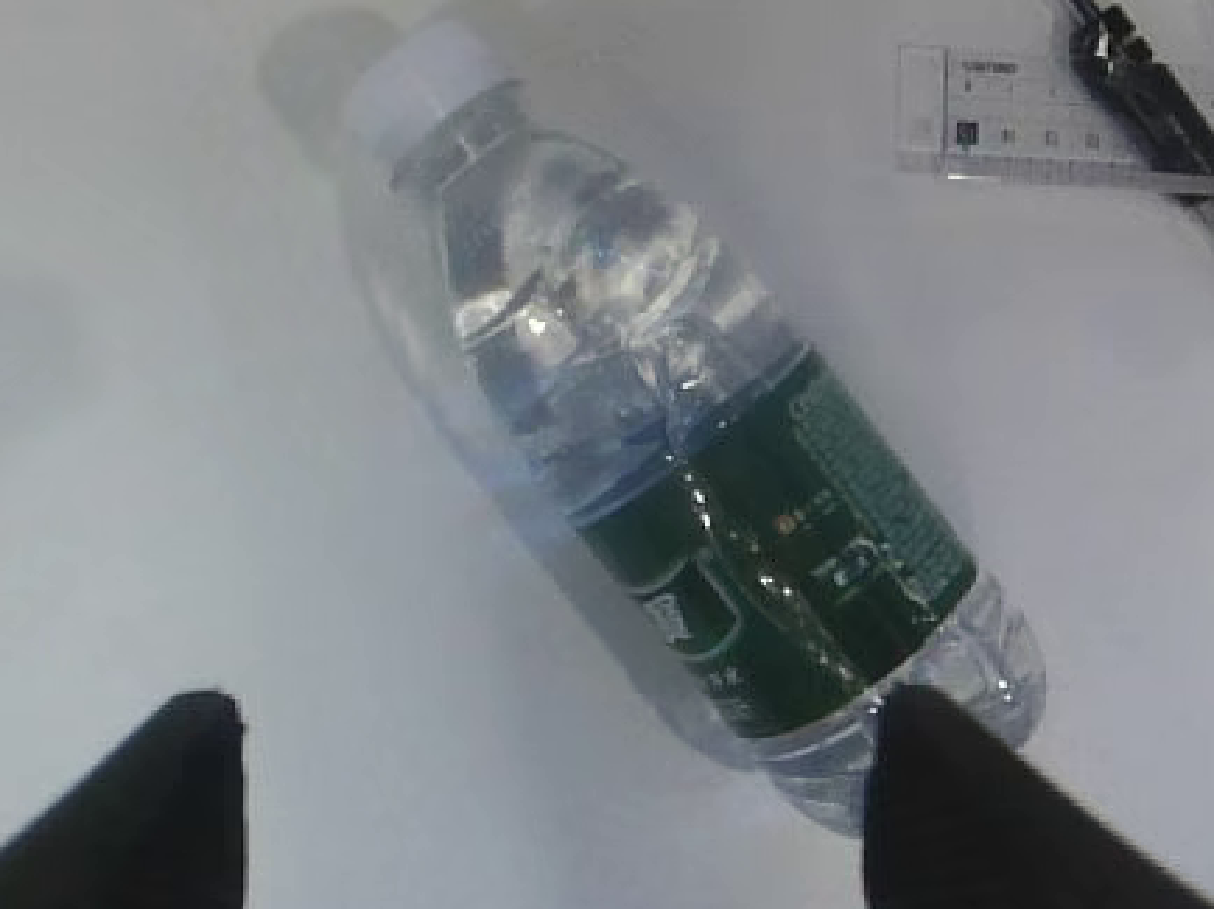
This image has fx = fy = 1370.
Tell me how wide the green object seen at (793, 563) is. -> Approximately 5.5 centimetres.
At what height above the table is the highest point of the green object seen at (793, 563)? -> Approximately 5.8 centimetres.
